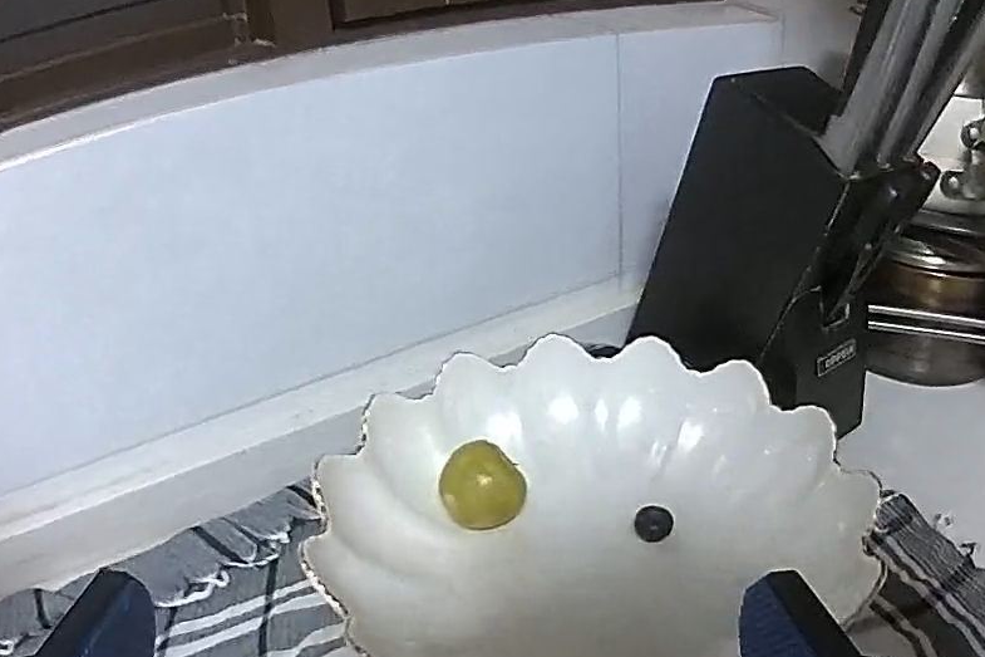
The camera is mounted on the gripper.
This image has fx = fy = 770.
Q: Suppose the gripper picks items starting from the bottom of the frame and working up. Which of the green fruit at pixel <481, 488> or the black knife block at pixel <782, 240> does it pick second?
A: The black knife block.
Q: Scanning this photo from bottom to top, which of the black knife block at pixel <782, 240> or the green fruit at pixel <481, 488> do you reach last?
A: The black knife block.
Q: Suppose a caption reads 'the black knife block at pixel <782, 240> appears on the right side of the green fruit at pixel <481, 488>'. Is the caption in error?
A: No.
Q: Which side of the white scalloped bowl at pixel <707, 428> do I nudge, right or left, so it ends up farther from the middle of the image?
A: Left.
